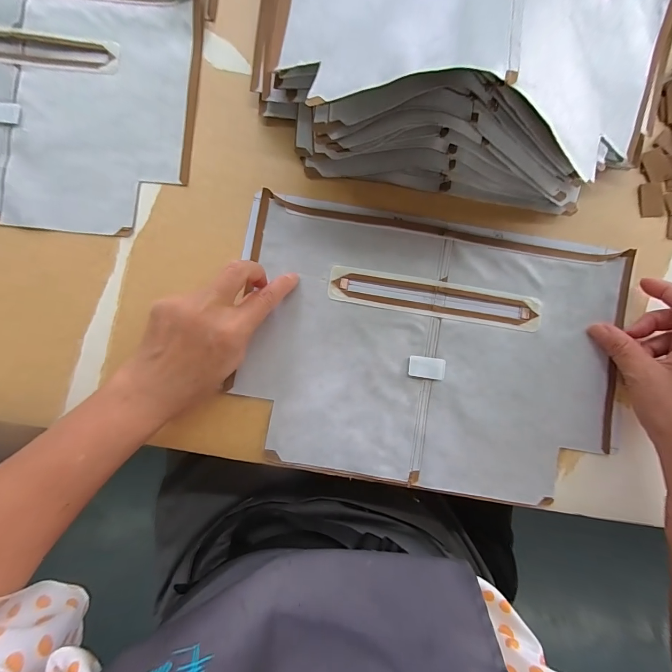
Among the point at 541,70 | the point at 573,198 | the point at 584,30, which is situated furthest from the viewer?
the point at 573,198

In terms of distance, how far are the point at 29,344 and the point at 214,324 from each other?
25.6 centimetres

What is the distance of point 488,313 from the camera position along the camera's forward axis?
0.328 meters

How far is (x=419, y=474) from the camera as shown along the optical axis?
31.6cm

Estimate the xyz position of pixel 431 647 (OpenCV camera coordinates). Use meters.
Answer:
(0.056, 0.182, 0.205)

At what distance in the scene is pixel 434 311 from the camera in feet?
1.074

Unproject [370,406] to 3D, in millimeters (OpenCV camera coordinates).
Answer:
(32, 64, 320)

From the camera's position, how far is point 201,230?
1.104 feet

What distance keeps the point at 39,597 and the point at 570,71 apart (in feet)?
1.810

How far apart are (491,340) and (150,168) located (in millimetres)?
361

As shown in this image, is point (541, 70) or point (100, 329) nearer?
point (541, 70)

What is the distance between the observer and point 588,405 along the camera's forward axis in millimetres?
325

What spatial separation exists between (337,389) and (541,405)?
0.617 feet

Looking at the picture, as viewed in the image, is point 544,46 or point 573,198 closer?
point 544,46

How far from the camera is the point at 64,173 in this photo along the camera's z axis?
33.1 centimetres

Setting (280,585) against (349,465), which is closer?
(280,585)

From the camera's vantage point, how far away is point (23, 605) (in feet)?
0.815

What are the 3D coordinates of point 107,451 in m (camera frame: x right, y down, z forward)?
(-0.166, 0.083, 0.252)

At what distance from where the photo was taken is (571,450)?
1.056 ft

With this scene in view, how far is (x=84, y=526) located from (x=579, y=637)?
148.9 centimetres

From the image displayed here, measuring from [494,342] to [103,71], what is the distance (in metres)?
0.452

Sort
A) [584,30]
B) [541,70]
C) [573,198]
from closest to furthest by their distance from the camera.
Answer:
[541,70], [584,30], [573,198]

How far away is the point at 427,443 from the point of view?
31.9 centimetres
